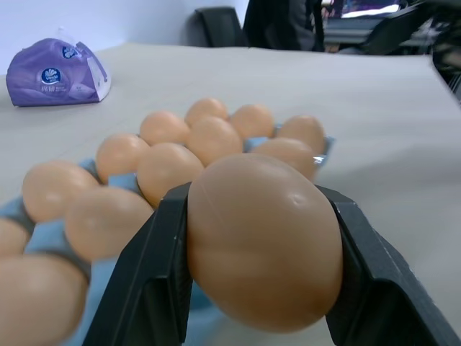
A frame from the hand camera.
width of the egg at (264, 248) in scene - 3.7 cm
